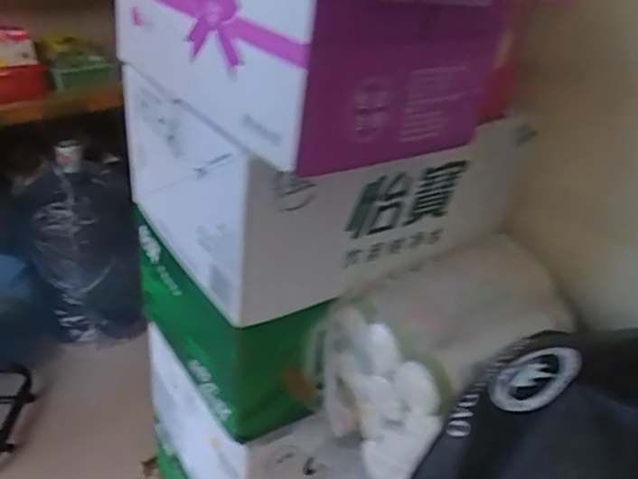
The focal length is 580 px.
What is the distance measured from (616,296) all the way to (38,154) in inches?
67.63

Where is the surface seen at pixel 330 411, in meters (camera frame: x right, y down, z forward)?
(0.012, 0.176, 0.595)

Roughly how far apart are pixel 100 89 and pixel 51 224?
441 millimetres

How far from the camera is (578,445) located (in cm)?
41.2

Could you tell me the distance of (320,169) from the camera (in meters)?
0.430

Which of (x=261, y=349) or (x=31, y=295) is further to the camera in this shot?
(x=31, y=295)

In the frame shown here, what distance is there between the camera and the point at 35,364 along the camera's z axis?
1381mm

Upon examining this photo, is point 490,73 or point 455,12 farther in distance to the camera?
point 490,73

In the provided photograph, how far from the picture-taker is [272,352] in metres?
0.581

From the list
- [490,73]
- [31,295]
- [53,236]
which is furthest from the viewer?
[31,295]

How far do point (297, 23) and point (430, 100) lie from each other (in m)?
0.136

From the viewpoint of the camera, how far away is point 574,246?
2.147 feet

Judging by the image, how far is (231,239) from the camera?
50.0 centimetres

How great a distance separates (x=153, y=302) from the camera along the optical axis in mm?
739

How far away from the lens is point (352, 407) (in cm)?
60.3

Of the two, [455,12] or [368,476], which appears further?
[368,476]

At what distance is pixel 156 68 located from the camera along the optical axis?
1.871 feet

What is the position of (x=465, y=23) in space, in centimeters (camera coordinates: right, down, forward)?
(11.2, -16.4, 44.4)

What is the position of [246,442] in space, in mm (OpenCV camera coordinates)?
(-77, 215, 618)

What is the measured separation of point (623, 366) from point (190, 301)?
0.411 m

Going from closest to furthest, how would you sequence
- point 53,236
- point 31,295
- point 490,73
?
point 490,73 → point 53,236 → point 31,295

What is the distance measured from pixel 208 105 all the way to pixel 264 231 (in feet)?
0.382

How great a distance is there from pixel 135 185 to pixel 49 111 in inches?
41.98
